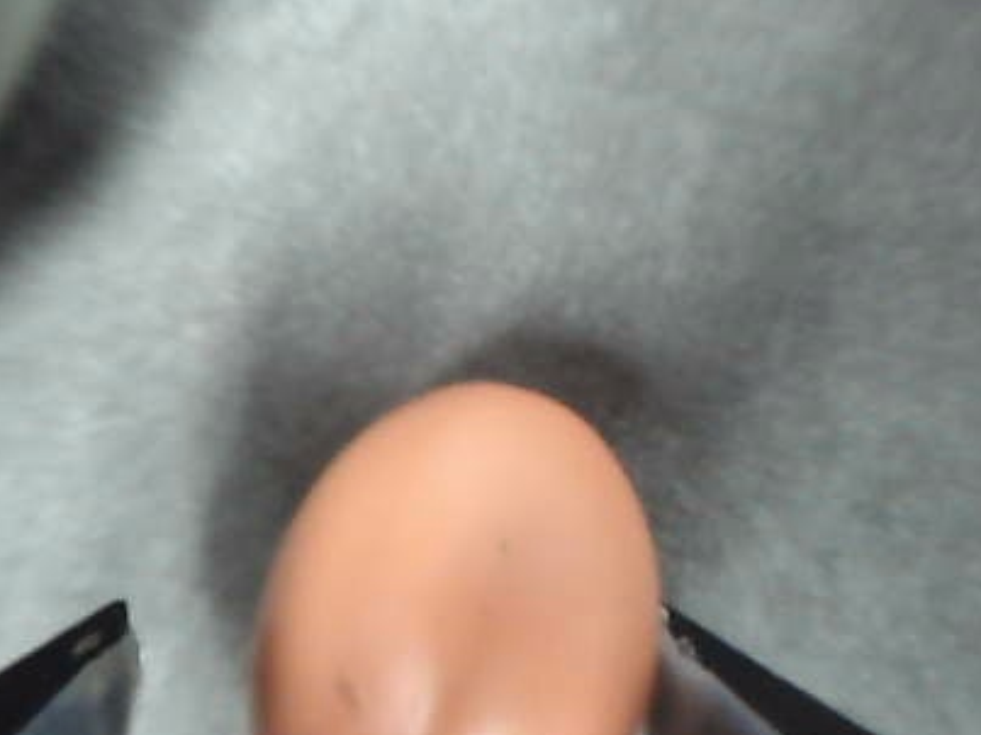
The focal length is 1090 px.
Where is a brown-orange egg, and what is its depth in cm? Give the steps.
Position in the image: (458, 629)
Endpoints: (256, 643), (655, 661)
Span in pixels = sqrt((655 - 256)**2 + (661 - 643)**2) = 399 px
Actual span ~ 4.2 cm
Distance = focal length * actual span / span in pixels = 1090 * 4.2 / 399 = 11.5 cm
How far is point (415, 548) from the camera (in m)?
0.111
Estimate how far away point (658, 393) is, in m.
0.141
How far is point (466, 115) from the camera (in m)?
0.143
